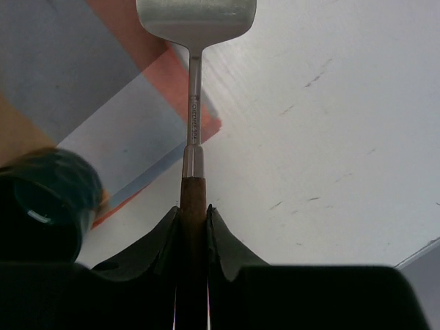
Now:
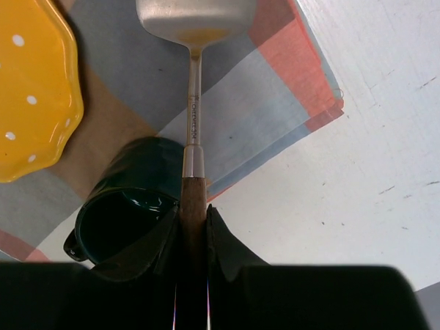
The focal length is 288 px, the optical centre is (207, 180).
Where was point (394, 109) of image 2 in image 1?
[267, 131]
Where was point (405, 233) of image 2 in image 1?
[300, 249]
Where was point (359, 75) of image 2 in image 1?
[232, 100]
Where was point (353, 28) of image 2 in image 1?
[220, 62]
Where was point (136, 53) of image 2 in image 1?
[34, 69]
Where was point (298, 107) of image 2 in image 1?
[182, 124]
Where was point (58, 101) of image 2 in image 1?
out of view
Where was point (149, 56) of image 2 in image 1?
[46, 73]
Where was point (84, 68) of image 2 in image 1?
out of view
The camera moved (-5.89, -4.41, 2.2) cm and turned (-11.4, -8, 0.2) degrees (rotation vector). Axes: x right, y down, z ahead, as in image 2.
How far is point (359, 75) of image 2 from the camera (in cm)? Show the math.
Same point in image 1: (232, 100)
Lens distortion: small
Corrected for the turn = (232, 100) rotated by (11.4, 8, -0.2) degrees = (277, 31)
Disparity in x = 277 − 359 = -82 px
Pixels from centre = 277 − 207 = 70 px
Depth = (focal length × move right − pixels from centre × move ahead) / disparity = (288 × (-5.89) − 70 × 2.2) / (-82) = (-1696.32 − 154) / (-82) = -1850.32 / (-82) = 22.6 cm
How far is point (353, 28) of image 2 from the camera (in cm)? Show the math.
Same point in image 1: (220, 62)
Lens distortion: small
Corrected for the turn = (220, 62) rotated by (11.4, 8, -0.2) degrees = (264, -15)
Disparity in x = 264 − 353 = -89 px
Pixels from centre = 264 − 207 = 57 px
Depth = (focal length × move right − pixels from centre × move ahead) / disparity = (288 × (-5.89) − 57 × 2.2) / (-89) = (-1696.32 − 125.4) / (-89) = -1821.72 / (-89) = 20.5 cm
